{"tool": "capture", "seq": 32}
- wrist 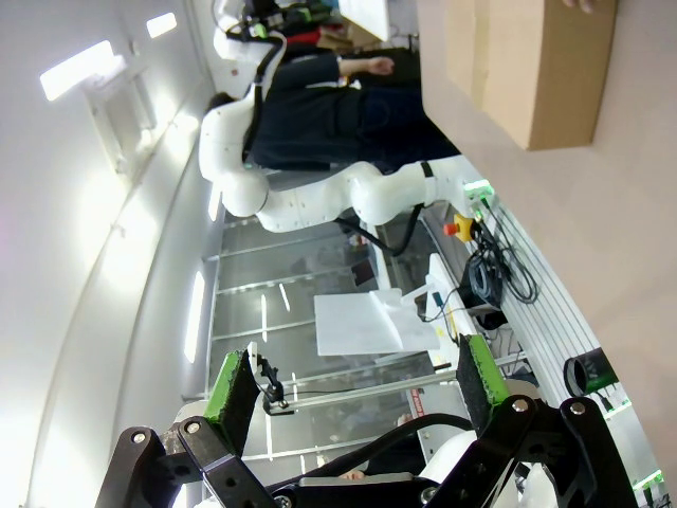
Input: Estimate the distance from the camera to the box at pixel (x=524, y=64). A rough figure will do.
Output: Around 1 ft.
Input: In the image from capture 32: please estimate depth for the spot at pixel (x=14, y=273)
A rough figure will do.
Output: The depth is 5 ft.
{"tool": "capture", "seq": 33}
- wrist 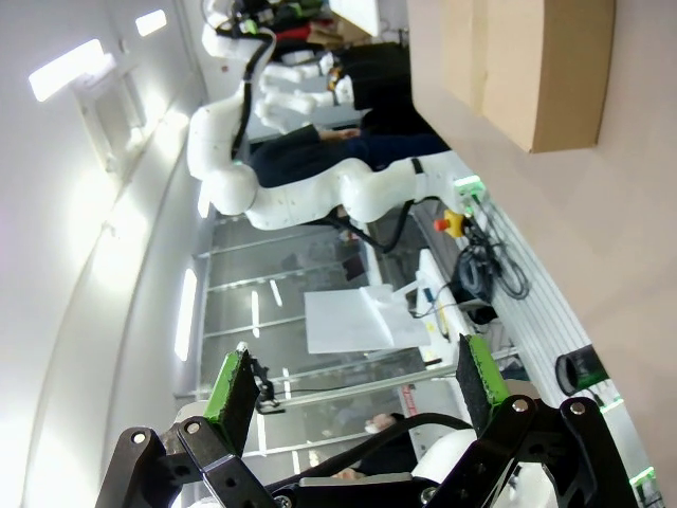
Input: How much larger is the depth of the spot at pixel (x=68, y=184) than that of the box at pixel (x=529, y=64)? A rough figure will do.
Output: by 7 ft
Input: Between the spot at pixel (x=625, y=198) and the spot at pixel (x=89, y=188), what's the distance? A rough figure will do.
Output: Close to 11 ft.
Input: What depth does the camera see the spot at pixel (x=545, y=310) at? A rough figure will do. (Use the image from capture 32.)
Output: 3 ft, roughly.
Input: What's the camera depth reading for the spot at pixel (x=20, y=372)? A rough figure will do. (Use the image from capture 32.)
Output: 5 ft.
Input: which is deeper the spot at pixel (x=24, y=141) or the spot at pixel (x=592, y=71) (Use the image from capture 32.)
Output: Looks like the spot at pixel (x=24, y=141).
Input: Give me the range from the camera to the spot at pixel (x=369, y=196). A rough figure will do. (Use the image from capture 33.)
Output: Looks like 3 ft.
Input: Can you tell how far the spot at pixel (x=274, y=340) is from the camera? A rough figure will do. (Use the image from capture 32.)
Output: The camera is 14 ft from the spot at pixel (x=274, y=340).
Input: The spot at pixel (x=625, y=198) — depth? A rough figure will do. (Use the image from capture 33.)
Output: Roughly 1 ft.
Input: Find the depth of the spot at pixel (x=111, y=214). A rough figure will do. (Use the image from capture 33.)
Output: About 9 ft.
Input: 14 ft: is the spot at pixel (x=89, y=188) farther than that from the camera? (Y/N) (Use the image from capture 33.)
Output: N
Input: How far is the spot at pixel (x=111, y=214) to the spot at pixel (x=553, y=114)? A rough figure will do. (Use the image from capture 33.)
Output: Just about 11 ft.
